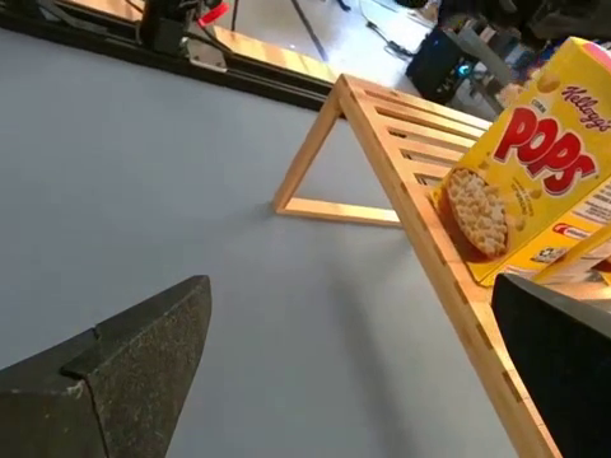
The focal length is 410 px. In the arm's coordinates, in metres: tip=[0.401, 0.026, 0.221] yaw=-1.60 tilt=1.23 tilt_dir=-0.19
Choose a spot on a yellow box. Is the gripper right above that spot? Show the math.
Yellow box: at (596, 135)
Spot straight below the gripper: below the picture
Offset right in the picture ≈ 0.108 m
Offset up in the picture ≈ 0.100 m
Picture right, in the arm's axes = (cos(yaw), sin(yaw)) = (cos(-1.60), sin(-1.60)) = (-0.029, -1.000)
Picture up, in the arm's axes = (-sin(yaw), cos(yaw)) = (1.000, -0.029)
Move = offset right × picture right + offset up × picture up = 0.108 × (-0.029, -1.000) + 0.100 × (1.000, -0.029) = (0.097, -0.111) m
Target = tip + move = (0.401, 0.026) + (0.097, -0.111) = (0.498, -0.085) m
Length of the move = √(0.097² + (-0.111)²) = 0.147 m
Lined up (within 0.02 m)? 0.147 ≥ 0.02, so no
